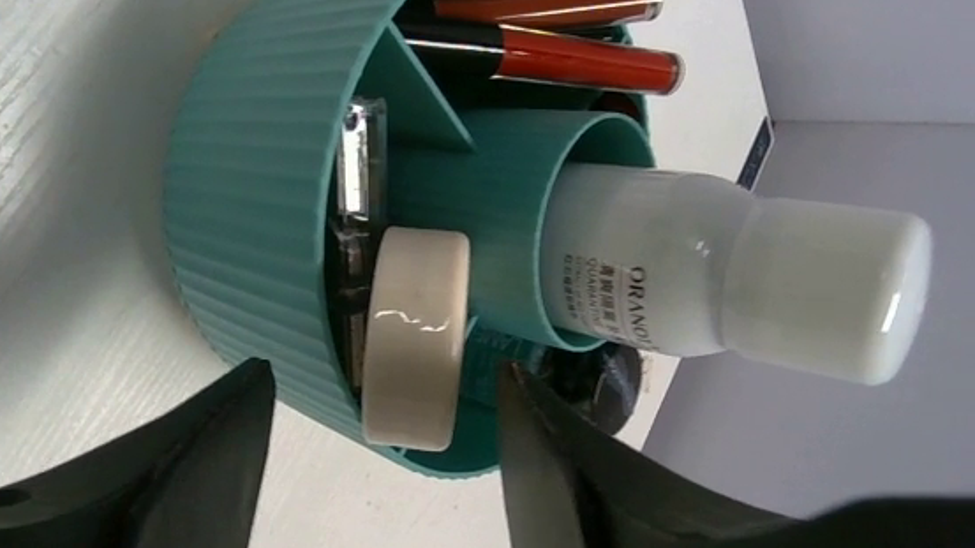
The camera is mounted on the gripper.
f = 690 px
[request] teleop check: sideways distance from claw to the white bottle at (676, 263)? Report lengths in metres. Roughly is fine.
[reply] Roughly 0.06 metres right for the white bottle at (676, 263).
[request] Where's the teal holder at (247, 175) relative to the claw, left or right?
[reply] Left, as far as I can tell.
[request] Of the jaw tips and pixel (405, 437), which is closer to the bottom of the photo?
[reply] Pixel (405, 437) is nearer the bottom of the photo than the jaw tips.
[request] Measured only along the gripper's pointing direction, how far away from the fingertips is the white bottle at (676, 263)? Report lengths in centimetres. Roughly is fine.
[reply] The white bottle at (676, 263) is 2 centimetres ahead.
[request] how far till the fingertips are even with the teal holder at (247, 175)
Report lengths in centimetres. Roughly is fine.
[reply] Close to 4 centimetres.
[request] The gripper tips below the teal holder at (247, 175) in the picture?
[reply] Yes.
